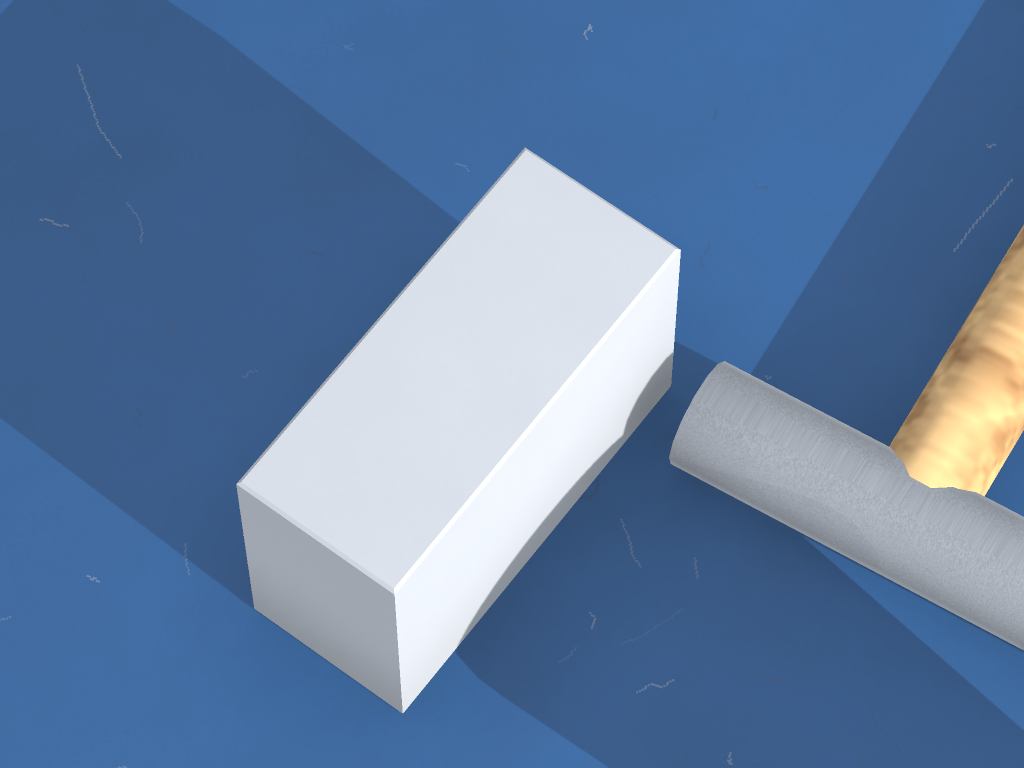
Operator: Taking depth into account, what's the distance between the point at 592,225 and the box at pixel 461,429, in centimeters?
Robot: In the real scene, the point at 592,225 and the box at pixel 461,429 are separated by 5.8 cm, point to point.
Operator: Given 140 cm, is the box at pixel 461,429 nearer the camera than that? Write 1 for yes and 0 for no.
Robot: 1
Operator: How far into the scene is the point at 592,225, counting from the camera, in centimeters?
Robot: The camera depth at the point at 592,225 is 95.0 cm.
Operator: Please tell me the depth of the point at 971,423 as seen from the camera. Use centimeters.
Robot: Along the camera's viewing axis, the point at 971,423 is 97.9 cm out.
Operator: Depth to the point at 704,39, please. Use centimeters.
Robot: The distance from the camera to the point at 704,39 is 105.3 cm.
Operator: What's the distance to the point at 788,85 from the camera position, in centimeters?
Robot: In camera coordinates, the point at 788,85 has a depth of 104.7 cm.
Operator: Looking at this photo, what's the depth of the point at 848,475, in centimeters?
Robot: The estimated depth of the point at 848,475 from the camera is 97.2 cm.
